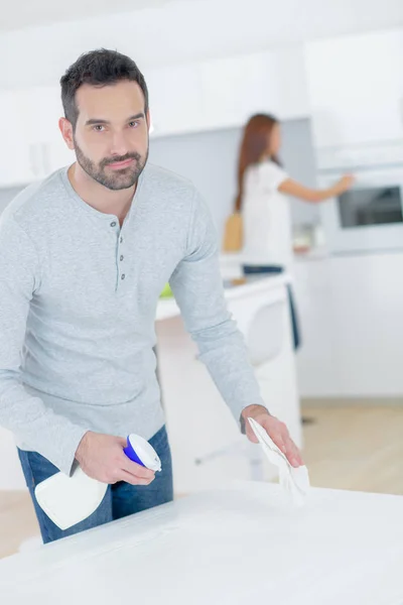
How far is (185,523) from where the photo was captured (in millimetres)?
1620

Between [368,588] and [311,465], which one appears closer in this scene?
[368,588]

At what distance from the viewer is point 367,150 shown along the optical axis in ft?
16.8

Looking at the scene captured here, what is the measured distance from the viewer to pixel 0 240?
168 cm

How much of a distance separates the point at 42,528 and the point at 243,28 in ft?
13.9

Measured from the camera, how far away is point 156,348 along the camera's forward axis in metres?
3.83

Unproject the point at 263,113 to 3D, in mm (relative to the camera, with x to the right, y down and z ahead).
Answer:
(293, -893, 4883)

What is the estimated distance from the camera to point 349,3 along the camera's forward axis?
530 centimetres

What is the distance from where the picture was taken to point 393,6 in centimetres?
521

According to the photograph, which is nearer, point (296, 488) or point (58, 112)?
point (296, 488)

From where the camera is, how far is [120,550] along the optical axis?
152cm

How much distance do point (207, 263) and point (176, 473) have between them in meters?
2.21

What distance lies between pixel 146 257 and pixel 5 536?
2229mm

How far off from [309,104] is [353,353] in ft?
4.22

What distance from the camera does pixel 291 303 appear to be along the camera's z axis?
4.59m

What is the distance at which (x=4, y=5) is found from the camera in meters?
5.72

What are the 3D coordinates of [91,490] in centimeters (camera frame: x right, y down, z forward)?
(-17, 29, 161)

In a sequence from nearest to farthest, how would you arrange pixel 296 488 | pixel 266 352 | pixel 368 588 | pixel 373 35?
pixel 368 588
pixel 296 488
pixel 266 352
pixel 373 35

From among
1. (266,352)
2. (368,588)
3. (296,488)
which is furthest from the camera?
(266,352)

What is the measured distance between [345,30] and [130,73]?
3879 millimetres

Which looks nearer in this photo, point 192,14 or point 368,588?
point 368,588

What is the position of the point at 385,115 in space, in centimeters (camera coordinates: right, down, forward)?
(90, -92, 506)

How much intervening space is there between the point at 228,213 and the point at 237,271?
3.44ft
